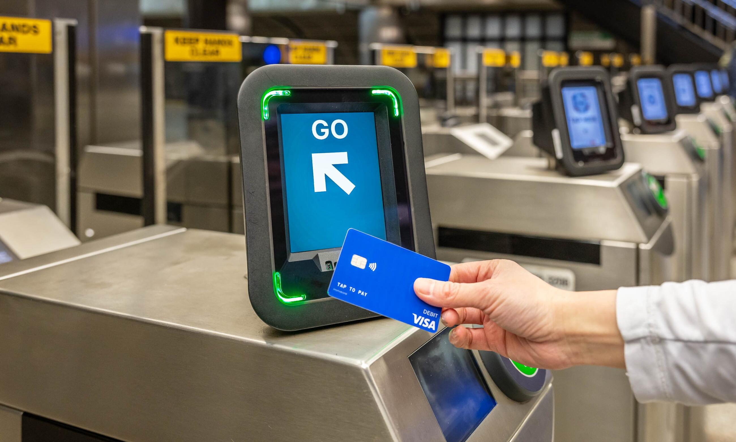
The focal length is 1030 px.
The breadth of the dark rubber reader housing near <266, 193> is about 0.15 metres.
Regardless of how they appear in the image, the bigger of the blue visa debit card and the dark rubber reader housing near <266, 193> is the dark rubber reader housing.
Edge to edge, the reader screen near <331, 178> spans 0.08 metres.
